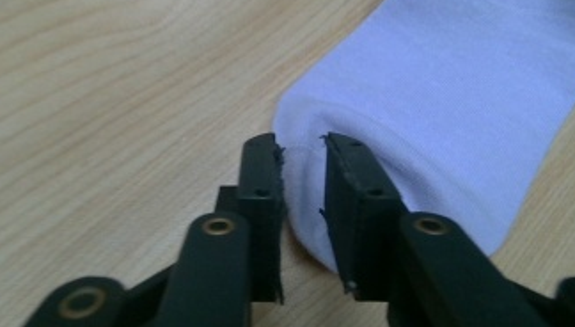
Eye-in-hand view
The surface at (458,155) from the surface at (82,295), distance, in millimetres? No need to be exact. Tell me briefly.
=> Estimated: 119mm.
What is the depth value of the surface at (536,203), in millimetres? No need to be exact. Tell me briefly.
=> Looks like 132mm.
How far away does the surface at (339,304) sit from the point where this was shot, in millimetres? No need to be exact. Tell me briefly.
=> Maybe 111mm.
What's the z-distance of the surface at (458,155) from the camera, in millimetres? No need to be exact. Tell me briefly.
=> 133mm.
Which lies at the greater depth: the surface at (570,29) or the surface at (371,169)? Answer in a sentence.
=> That's the surface at (570,29).
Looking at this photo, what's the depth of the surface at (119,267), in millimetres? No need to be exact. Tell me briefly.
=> About 107mm from the camera.
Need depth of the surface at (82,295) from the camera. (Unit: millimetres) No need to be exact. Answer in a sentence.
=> I'd say 58mm.
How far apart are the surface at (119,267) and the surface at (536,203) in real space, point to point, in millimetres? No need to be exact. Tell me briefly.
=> Estimated: 133mm.
